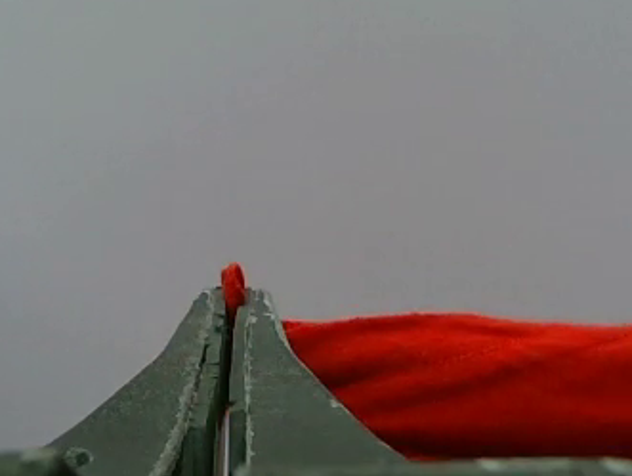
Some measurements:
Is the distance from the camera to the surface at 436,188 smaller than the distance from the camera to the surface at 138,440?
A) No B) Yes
A
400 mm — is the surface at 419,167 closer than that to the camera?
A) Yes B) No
B
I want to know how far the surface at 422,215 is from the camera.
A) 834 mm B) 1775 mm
A
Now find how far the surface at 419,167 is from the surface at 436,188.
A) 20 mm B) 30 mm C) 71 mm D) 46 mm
B
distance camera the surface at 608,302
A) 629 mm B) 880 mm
B
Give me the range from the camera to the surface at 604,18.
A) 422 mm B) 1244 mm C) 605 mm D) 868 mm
D
